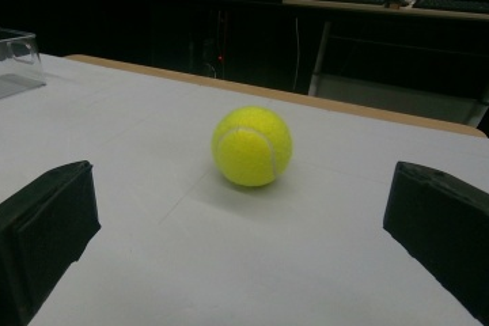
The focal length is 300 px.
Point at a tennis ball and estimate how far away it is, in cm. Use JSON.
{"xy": [250, 136], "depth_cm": 21.9}
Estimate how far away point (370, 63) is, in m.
1.397
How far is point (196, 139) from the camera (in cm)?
32.4
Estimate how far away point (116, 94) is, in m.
0.427
